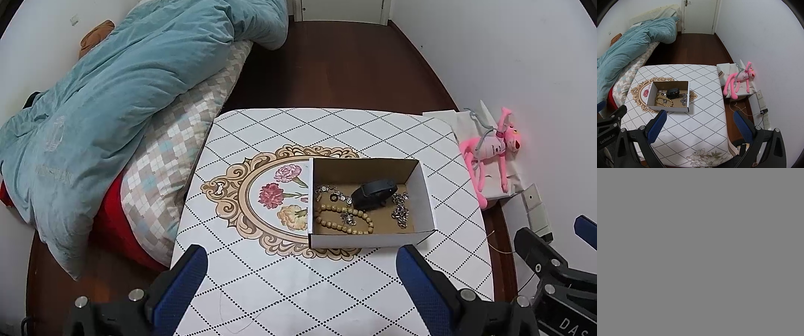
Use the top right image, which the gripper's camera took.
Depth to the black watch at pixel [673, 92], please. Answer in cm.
34.6 centimeters

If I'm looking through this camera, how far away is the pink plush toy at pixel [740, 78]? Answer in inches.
29.5 inches

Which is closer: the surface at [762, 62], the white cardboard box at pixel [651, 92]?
The white cardboard box at pixel [651, 92]

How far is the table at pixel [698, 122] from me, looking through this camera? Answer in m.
0.320 meters

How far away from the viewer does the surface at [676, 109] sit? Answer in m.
0.296 meters

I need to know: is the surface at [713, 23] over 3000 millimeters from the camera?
No

